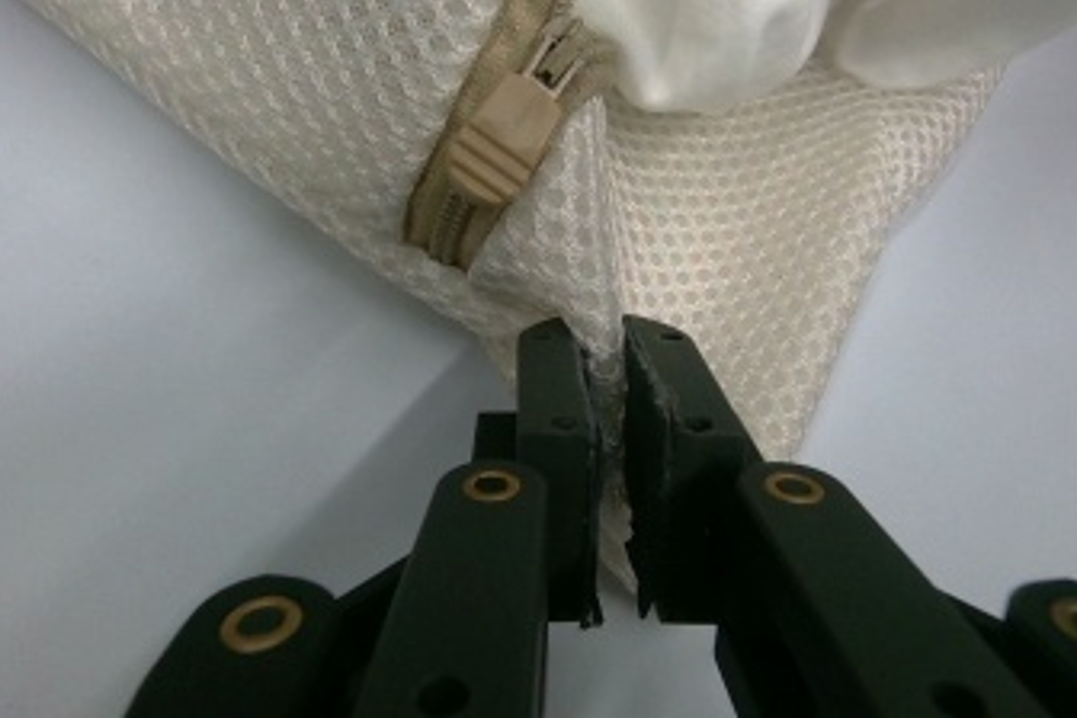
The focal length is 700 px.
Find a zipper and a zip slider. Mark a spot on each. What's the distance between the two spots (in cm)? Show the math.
Zipper: at (540, 68), depth: about 8.6 cm
Zip slider: at (501, 139), depth: about 8.6 cm
Gap in the image plane: about 1.0 cm
Depth gap = 8.6 - 8.6 = 0.0 cm
Distance = sqrt(gap in the image plane^2 + depth gap^2) = sqrt(1.0^2 + 0.0^2) = 1.0 cm
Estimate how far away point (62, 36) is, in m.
0.133
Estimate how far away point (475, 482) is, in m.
0.070
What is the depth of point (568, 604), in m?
0.076
